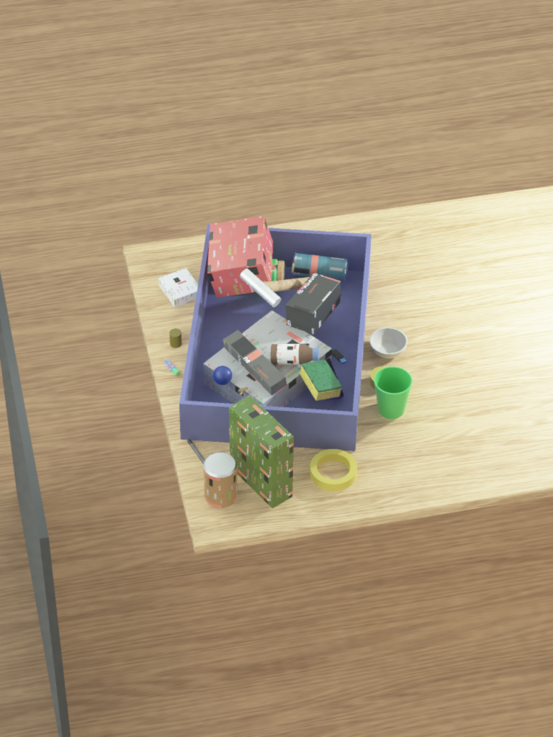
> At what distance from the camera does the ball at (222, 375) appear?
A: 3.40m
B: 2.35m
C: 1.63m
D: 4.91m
D: 4.91m
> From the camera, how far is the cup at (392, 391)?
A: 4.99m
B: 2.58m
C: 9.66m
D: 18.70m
A: 4.99m
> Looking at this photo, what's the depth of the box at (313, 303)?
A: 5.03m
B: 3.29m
A: 5.03m
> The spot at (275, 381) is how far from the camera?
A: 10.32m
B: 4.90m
B: 4.90m
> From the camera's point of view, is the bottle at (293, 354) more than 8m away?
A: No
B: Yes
A: No
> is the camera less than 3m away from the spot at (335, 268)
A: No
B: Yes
A: No
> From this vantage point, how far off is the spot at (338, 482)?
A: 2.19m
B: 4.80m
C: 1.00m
B: 4.80m
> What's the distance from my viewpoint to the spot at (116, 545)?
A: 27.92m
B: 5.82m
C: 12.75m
B: 5.82m
